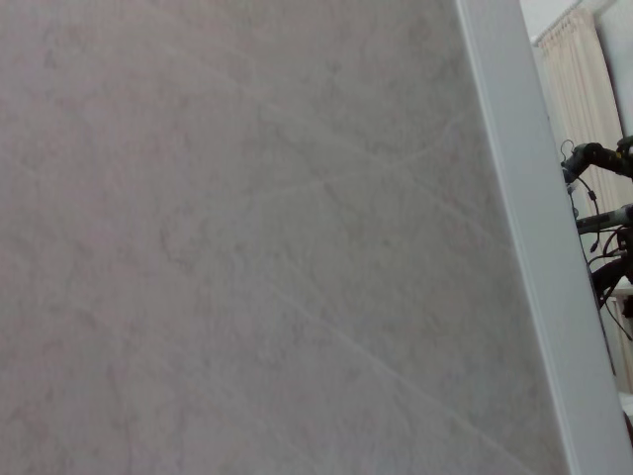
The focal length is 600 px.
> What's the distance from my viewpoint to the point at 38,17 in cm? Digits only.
52.8
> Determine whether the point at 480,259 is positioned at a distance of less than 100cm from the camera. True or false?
true
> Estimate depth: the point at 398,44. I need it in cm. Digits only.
54.9
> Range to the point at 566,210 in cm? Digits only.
54.1
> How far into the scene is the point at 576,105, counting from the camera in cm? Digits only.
288.3
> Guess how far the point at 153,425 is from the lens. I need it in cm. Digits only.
49.3
